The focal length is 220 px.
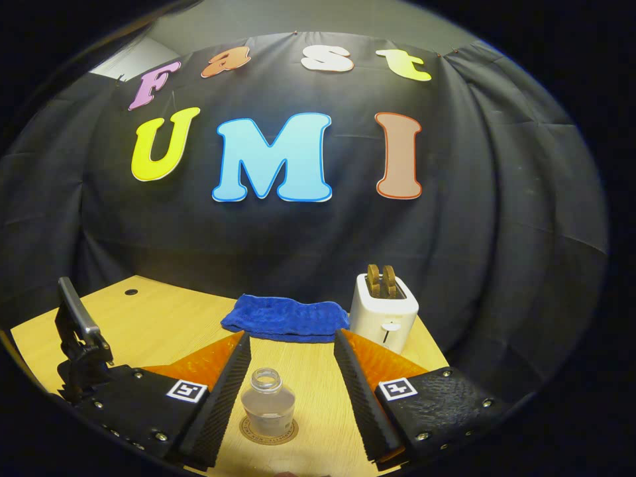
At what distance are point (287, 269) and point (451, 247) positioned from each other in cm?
45.8

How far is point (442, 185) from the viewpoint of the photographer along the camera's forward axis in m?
0.48

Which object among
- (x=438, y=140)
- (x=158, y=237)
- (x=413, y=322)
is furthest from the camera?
(x=158, y=237)

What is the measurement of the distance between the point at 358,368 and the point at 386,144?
0.56 metres

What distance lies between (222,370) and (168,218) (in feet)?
2.13

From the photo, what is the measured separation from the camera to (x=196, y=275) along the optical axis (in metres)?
0.58

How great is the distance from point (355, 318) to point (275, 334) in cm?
18.7

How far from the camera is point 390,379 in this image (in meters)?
0.07

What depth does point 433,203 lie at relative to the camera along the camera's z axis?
49.6cm

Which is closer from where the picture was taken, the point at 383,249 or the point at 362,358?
the point at 362,358

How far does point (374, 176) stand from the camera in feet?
1.63

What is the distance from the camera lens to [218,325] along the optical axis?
44.1cm

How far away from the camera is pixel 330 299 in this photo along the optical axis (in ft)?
1.82

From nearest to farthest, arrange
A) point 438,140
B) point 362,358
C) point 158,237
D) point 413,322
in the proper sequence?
point 362,358 < point 413,322 < point 438,140 < point 158,237

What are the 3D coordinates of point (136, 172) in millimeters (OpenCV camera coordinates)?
(-644, -285, 516)

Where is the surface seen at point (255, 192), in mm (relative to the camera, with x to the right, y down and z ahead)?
(-160, -137, 519)

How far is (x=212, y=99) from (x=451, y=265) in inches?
36.68

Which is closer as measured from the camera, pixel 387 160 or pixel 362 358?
pixel 362 358

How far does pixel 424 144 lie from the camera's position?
1.559 feet

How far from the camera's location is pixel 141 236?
56.5 cm

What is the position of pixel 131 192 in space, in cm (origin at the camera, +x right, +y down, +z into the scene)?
(-68.4, -20.7, 53.7)

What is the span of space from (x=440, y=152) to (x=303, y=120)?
1.285 ft

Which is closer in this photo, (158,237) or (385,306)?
(385,306)
